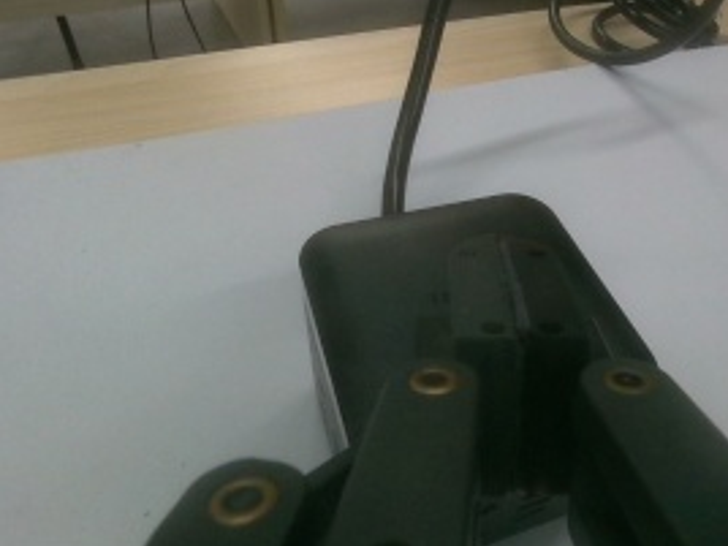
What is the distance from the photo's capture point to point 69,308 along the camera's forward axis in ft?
0.627

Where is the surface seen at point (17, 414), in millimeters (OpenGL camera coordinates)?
(-90, -37, -168)

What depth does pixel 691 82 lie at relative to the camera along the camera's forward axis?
277 mm

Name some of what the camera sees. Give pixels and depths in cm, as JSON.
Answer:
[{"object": "adapter", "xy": [408, 264], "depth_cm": 12.2}]

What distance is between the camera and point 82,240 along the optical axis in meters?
0.210

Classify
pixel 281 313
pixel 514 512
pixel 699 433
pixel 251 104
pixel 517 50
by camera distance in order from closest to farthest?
pixel 699 433
pixel 514 512
pixel 281 313
pixel 251 104
pixel 517 50

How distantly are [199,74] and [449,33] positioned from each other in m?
0.146

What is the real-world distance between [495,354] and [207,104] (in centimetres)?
25.9

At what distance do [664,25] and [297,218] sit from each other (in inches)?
9.90

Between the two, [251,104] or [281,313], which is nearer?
[281,313]

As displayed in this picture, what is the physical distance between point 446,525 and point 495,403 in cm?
2.7

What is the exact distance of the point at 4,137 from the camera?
0.921 ft

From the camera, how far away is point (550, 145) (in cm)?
24.3

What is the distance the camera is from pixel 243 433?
0.531 feet

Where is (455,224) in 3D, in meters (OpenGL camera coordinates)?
(0.021, 0.011, -0.131)

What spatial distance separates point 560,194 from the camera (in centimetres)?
22.2

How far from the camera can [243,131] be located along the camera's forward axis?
0.818 feet

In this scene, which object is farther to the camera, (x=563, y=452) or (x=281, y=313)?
(x=281, y=313)
